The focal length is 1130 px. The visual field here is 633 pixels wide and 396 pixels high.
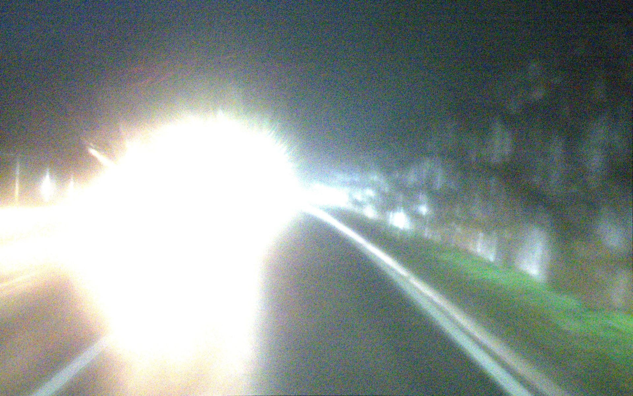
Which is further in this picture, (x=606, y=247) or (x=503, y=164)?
(x=503, y=164)

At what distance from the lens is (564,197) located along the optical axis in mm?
13323

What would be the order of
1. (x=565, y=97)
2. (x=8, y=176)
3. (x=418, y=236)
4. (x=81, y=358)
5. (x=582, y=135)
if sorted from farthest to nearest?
(x=8, y=176)
(x=418, y=236)
(x=565, y=97)
(x=582, y=135)
(x=81, y=358)

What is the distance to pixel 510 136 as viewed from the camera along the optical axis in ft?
57.8

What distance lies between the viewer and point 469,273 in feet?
52.6

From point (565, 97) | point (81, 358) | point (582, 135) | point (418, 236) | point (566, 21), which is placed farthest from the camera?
point (566, 21)

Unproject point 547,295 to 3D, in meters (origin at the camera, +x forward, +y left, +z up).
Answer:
(12.90, -2.66, -1.15)

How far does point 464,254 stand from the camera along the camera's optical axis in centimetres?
1910

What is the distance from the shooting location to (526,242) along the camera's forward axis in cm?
1570

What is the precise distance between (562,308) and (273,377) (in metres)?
3.97

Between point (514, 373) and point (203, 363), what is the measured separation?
253 centimetres

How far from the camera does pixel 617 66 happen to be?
1182 cm

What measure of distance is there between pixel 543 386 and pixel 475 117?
46.3 feet

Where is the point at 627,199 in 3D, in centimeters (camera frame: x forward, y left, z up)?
(1094, -303, -5)

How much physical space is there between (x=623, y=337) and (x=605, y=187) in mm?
2685

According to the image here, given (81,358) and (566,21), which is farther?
(566,21)

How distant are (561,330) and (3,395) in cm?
498

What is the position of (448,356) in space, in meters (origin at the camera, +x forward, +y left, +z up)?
(9.91, -1.18, -1.42)

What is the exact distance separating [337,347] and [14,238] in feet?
51.8

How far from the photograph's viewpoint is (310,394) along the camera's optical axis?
809 cm

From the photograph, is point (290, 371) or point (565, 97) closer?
point (290, 371)

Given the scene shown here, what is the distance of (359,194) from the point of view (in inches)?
2084

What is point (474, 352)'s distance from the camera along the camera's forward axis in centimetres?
1010
